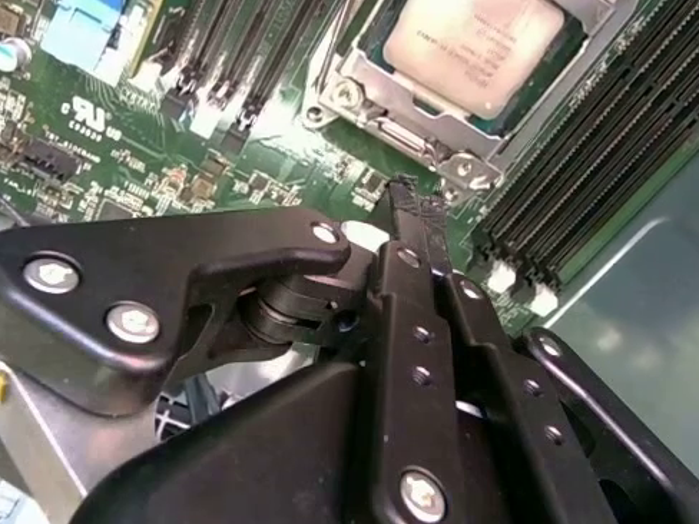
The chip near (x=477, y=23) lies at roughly 16.5 cm from the camera.
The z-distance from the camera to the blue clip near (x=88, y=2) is 16.9 cm.
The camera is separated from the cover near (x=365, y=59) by 17.3 cm.
